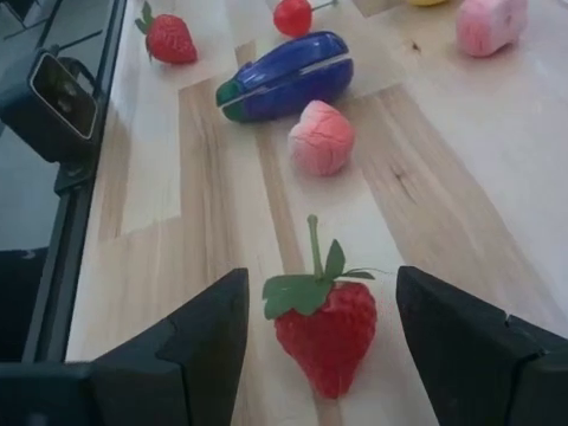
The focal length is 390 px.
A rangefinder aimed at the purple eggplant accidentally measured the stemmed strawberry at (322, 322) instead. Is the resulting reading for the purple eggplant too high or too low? too low
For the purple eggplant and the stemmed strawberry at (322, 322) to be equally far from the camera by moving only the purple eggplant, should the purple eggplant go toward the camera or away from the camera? toward the camera
